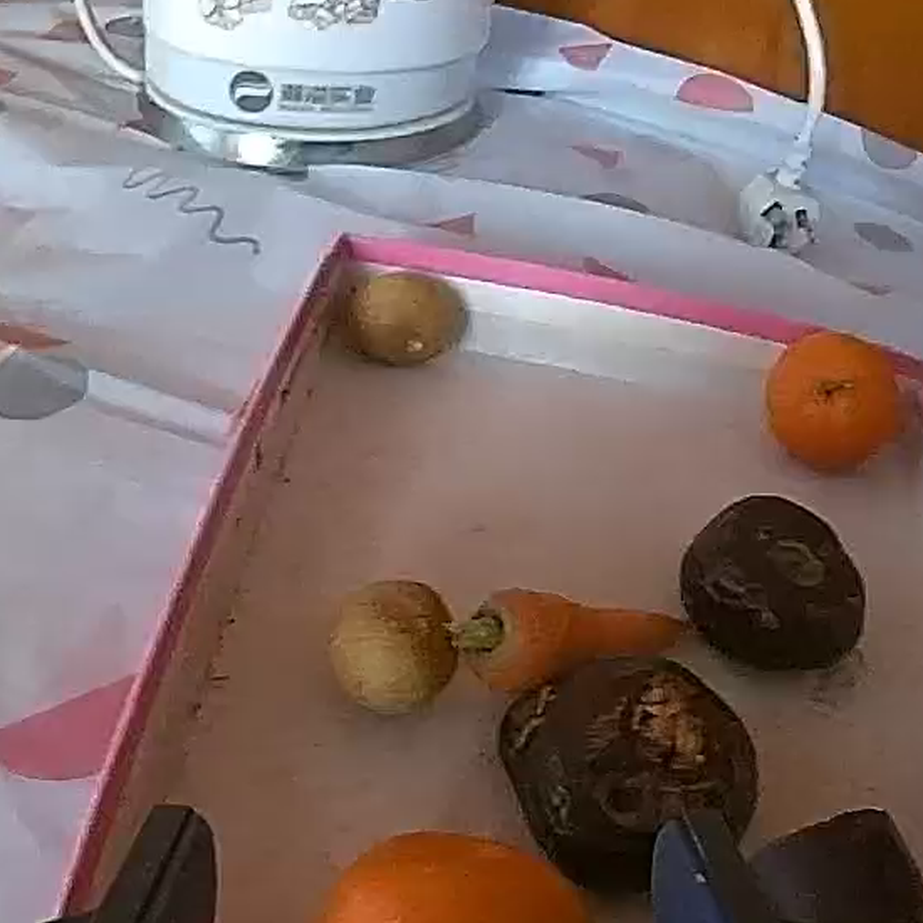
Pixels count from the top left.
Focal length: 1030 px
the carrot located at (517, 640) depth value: 19cm.
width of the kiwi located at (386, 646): 2cm.
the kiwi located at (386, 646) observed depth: 19cm.
